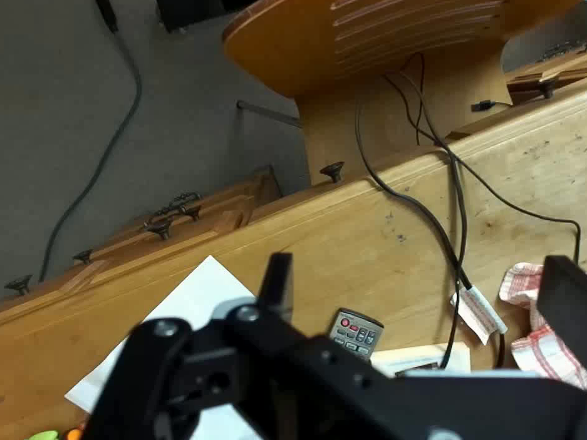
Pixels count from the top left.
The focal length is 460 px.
desk (x, y): (x=355, y=257)
distance camera to point (x=217, y=298): 46.6 centimetres.
point (x=270, y=275) or point (x=477, y=154) nearer camera: Point (x=270, y=275).
